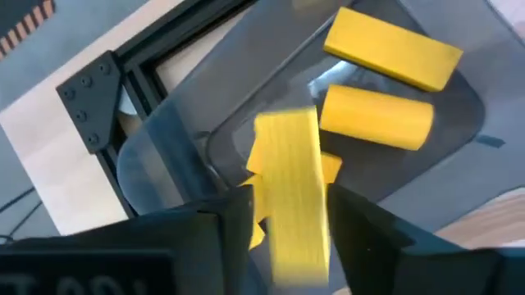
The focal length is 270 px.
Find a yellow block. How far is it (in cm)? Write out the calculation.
Pixel: (367, 41)
Edge pixels: (332, 27), (451, 73)
Apparent span = sqrt((451 - 332)**2 + (73 - 27)**2) = 128 px
Physical span ~ 7.6 cm
Depth = focal length * physical span / apparent span = 270 * 7.6 / 128 = 16.0 cm
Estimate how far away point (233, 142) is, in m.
0.212
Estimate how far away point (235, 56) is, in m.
0.198
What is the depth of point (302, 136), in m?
0.119
